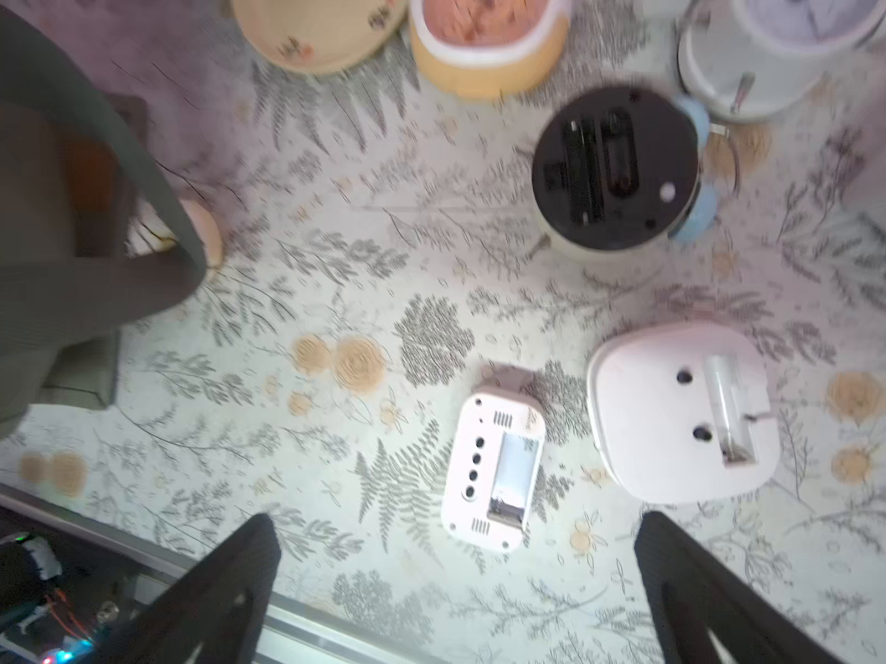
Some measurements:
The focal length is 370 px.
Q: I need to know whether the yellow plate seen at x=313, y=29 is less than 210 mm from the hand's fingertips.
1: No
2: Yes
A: 1
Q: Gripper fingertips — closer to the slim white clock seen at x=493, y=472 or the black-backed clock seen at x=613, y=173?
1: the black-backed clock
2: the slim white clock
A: 2
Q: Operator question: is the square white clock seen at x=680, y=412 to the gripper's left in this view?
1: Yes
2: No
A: 2
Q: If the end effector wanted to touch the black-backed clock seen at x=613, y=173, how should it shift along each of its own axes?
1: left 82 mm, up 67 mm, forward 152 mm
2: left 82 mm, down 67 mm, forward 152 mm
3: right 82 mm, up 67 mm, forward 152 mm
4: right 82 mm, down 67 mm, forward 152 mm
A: 3
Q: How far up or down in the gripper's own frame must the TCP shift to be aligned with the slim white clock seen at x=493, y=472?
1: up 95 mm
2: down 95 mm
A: 2
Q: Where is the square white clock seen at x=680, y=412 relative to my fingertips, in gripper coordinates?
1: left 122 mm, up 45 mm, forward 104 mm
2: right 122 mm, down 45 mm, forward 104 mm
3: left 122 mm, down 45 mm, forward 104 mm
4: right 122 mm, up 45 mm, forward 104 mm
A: 2
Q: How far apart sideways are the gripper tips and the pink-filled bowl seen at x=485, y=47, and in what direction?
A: Right 15 mm
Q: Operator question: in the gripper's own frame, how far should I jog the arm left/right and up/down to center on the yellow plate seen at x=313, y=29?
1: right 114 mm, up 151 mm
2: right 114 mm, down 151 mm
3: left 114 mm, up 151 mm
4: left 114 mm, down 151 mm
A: 3
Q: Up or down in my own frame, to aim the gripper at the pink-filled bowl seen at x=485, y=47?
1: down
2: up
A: 2
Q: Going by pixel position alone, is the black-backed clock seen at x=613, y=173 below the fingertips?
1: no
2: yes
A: 1
